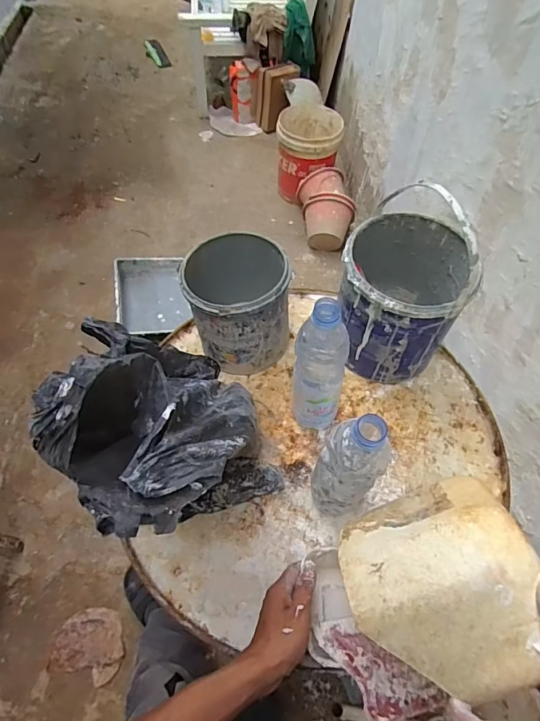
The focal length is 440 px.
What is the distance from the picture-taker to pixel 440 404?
28.26 inches

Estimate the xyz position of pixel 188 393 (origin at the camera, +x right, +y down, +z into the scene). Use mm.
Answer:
(-94, 38, 515)

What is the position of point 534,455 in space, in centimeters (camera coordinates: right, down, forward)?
(60.6, 21.7, 101.8)

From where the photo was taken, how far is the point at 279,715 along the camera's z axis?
1.193 m

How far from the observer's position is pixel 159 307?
4.426ft

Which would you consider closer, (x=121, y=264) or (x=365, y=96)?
(x=121, y=264)

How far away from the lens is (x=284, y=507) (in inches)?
23.78

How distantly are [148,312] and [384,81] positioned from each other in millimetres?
1477

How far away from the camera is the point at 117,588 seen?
1.392m

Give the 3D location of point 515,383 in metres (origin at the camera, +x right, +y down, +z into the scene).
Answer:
(0.595, 0.055, 1.078)

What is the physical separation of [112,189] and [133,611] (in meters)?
2.211

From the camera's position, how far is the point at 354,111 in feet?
7.833

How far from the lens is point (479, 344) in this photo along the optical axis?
4.047ft

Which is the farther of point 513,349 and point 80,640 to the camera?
point 80,640

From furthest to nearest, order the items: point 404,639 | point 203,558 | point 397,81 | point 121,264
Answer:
1. point 397,81
2. point 121,264
3. point 203,558
4. point 404,639

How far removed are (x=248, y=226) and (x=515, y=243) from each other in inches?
62.89

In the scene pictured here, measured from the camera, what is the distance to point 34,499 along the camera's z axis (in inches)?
59.69

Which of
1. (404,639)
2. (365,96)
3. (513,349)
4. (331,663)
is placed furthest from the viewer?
(365,96)

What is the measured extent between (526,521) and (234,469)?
81.0 centimetres

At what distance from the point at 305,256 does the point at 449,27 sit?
41.64 inches

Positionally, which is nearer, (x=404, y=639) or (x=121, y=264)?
(x=404, y=639)

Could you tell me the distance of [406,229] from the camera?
2.231 ft

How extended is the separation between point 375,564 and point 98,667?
1.298 m
